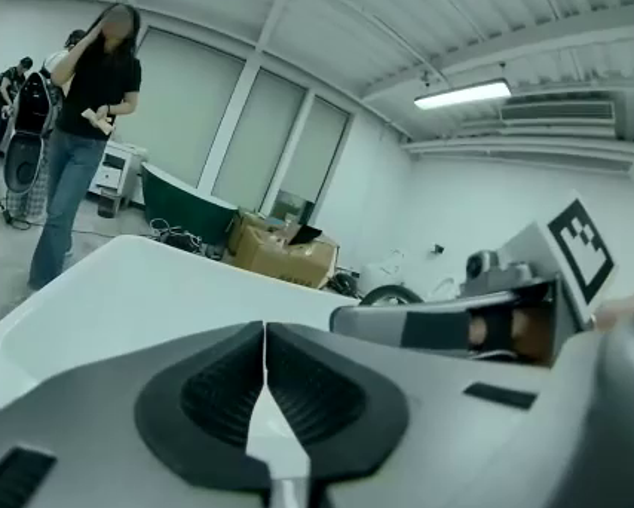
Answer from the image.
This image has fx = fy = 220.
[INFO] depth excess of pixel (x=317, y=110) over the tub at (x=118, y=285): 261 cm
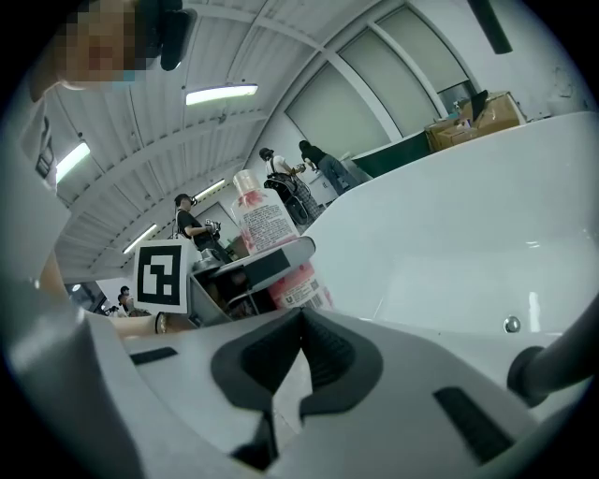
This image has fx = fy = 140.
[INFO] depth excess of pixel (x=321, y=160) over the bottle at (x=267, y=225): 228 cm
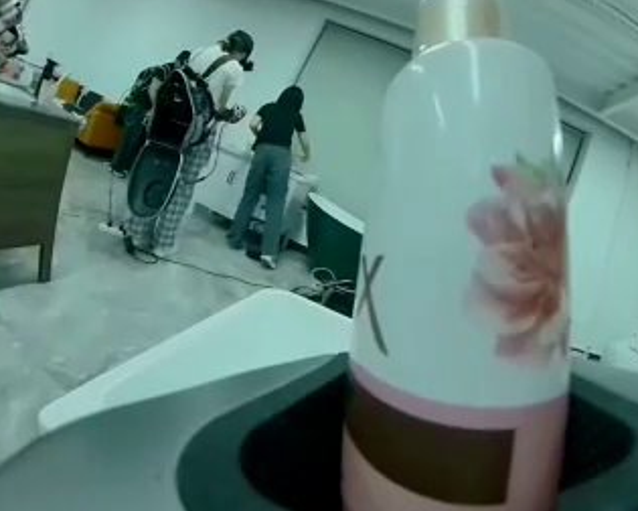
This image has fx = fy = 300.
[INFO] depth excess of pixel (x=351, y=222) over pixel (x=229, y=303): 95 cm
